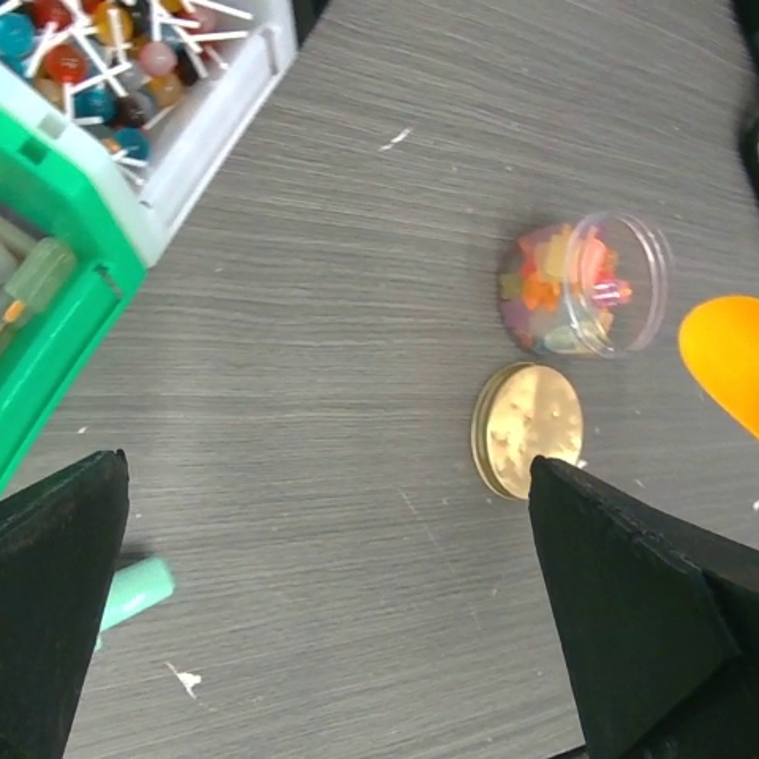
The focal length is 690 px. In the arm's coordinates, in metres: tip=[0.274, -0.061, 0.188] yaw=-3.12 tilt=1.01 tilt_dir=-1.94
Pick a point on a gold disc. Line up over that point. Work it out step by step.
Gold disc: pixel (527, 411)
Spot straight below the gripper: (125, 434)
Offset right in the image ≈ 0.233 m
Offset up in the image ≈ 0.008 m
Image right, in the arm's axes = (cos(yaw), sin(yaw)) = (cos(-3.12), sin(-3.12)) = (-1.000, -0.022)
Image up, in the arm's axes = (-sin(yaw), cos(yaw)) = (0.022, -1.000)
Move = offset right × image right + offset up × image up = 0.233 × (-1.000, -0.022) + 0.008 × (0.022, -1.000) = (-0.233, -0.013) m
Goal = tip + move = (0.274, -0.061) + (-0.233, -0.013) = (0.041, -0.074) m
Distance to move = √((-0.233)² + (-0.013)²) = 0.233 m
Lined up already (within 0.02 m)? 0.233 ≥ 0.02, so no
